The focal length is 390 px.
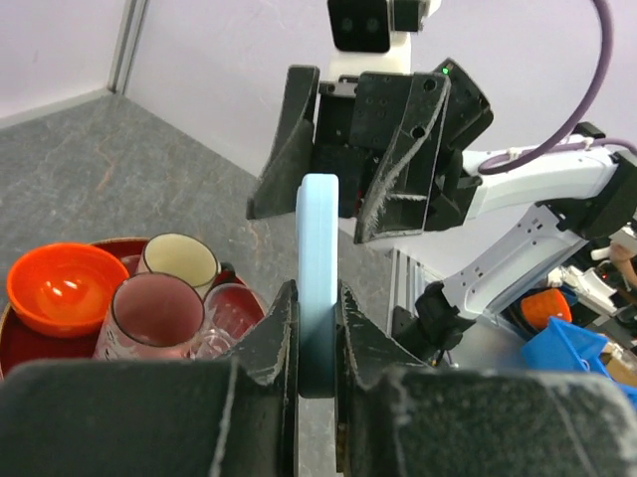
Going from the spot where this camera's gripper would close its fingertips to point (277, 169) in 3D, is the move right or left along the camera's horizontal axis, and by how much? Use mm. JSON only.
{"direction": "left", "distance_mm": 26}

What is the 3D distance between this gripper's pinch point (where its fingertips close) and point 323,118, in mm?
171

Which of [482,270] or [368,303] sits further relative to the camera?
[368,303]

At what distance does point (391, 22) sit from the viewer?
0.26 metres

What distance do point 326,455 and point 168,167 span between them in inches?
29.29

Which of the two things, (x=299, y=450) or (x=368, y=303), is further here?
(x=368, y=303)

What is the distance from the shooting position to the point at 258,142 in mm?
871

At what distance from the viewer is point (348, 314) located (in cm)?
10.7

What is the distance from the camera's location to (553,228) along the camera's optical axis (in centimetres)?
51.3

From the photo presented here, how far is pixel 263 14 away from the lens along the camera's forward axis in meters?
0.74

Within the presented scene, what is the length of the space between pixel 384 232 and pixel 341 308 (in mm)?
121

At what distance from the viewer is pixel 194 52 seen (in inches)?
31.31

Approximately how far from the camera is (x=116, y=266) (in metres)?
0.45

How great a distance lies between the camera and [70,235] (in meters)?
0.52

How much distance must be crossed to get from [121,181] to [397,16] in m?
0.55

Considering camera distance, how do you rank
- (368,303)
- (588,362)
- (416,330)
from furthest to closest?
(588,362)
(368,303)
(416,330)

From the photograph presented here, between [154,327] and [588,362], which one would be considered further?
[588,362]

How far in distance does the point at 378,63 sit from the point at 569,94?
62.1cm

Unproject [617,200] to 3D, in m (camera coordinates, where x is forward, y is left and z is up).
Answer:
(0.445, -0.339, 0.046)

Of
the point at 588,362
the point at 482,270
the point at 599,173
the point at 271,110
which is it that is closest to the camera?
the point at 599,173

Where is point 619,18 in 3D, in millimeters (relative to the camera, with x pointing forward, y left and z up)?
(641, -489, 367)

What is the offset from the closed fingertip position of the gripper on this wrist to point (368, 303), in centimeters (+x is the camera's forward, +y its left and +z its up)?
(59.9, -8.7, -10.4)

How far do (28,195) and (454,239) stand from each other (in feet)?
2.68

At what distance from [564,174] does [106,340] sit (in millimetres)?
493

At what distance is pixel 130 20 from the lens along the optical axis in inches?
30.19

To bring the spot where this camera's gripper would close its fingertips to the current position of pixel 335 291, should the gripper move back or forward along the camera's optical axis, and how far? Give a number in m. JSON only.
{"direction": "back", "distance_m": 0.030}

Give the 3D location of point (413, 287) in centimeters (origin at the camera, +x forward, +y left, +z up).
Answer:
(87.3, -20.0, -10.7)
